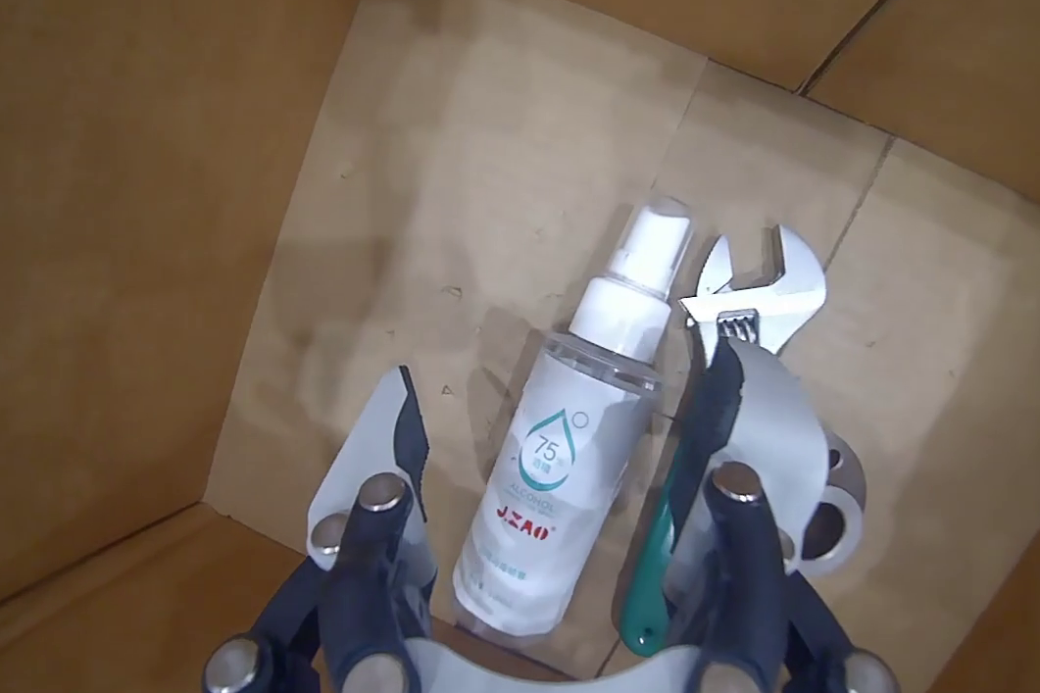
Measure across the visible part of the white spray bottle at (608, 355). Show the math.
Actual span ≈ 14.0 cm
Edge pixels: (488, 624), (677, 202)
Span in pixels = sqrt((677 - 488)^2 + (624 - 202)^2) = 462 px
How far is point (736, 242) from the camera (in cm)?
15.0
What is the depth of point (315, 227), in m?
0.165
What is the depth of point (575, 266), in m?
0.158
